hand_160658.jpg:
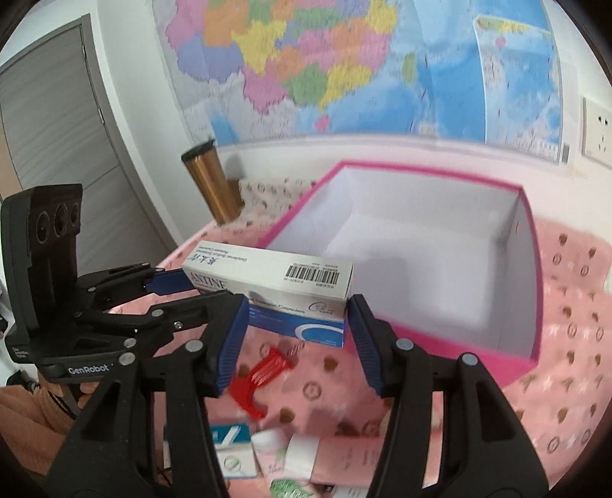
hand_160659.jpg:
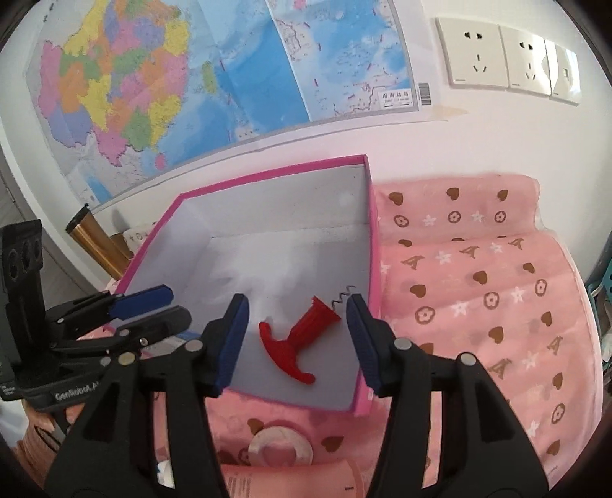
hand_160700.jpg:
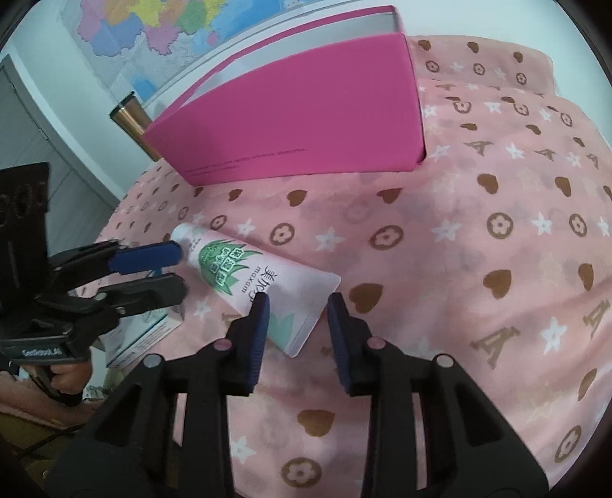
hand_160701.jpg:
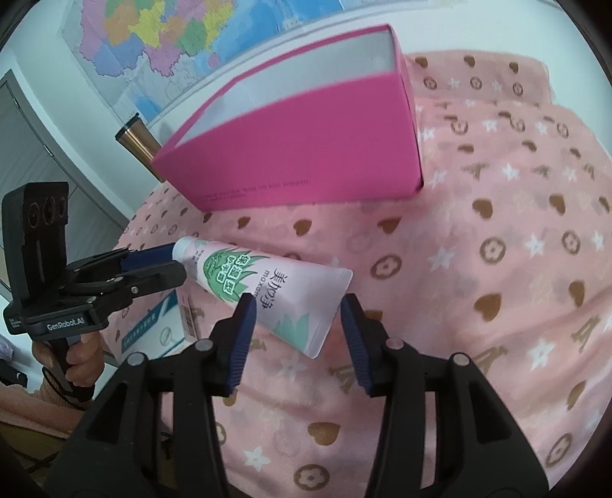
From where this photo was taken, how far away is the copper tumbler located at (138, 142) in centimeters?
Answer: Depth: 43.9 cm.
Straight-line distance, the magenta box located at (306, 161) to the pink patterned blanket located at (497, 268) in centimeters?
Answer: I'd say 15.8 cm.
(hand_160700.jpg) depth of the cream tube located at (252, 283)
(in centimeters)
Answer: Its depth is about 13.3 cm.
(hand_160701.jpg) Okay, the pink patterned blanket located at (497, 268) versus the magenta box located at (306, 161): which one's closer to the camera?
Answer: I'd say the pink patterned blanket.
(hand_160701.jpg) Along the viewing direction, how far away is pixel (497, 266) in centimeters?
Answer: Roughly 10.7 cm.
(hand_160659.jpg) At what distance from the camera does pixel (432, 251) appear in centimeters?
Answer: It's roughly 25.4 cm from the lens.
